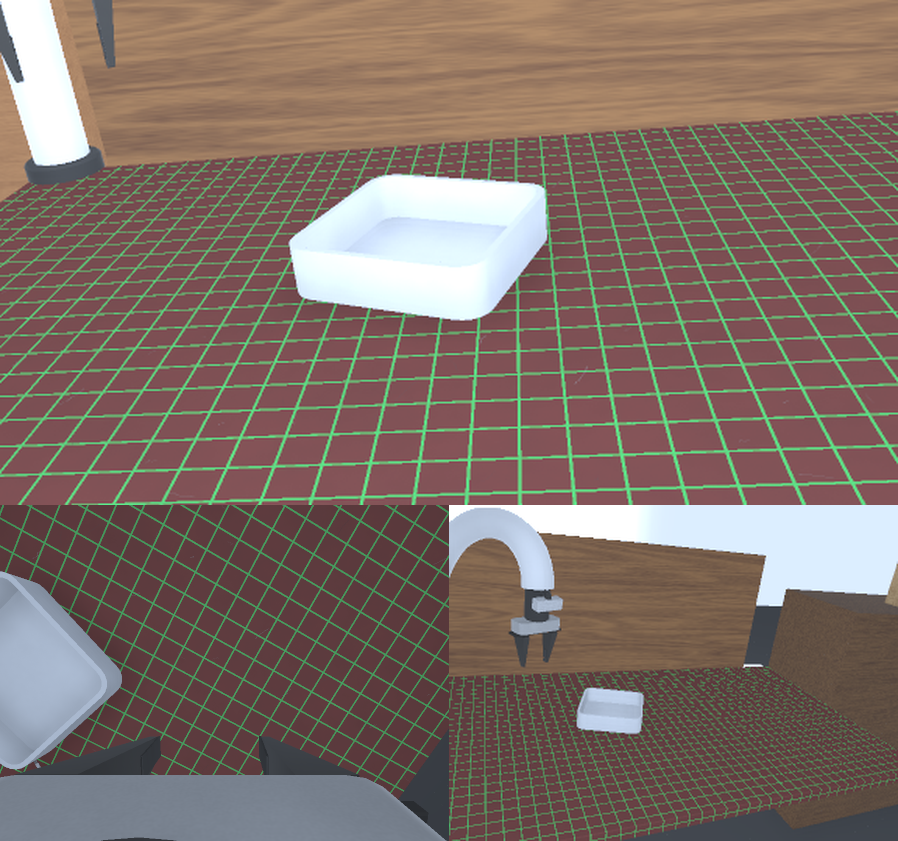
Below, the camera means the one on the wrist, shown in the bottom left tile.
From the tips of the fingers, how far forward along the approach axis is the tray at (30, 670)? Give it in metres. Still 0.196 m.
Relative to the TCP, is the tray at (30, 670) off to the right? No.
